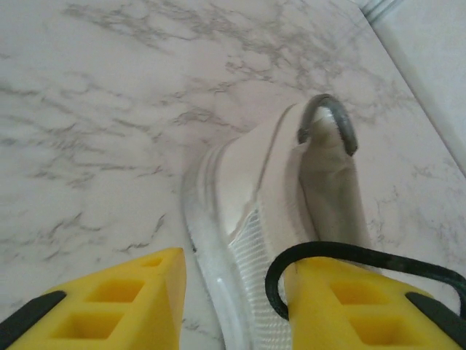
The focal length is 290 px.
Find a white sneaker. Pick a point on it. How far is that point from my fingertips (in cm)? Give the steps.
Where the fingertips would meet: pixel (234, 262), depth ≈ 9.5 cm
White sneaker: pixel (275, 189), depth ≈ 10.8 cm
Ahead = object depth − fingertip depth = 10.8 − 9.5 = 1.3 cm
Right of the fingertips ≈ 1.5 cm
Down from the fingertips ≈ -2.4 cm
Total distance = √(ahead² + right² + down²) = √(1.3² + 1.5² + (-2.4)²) = 3.1 cm
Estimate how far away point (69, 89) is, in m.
0.150
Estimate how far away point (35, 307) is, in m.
0.059
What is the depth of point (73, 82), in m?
0.153
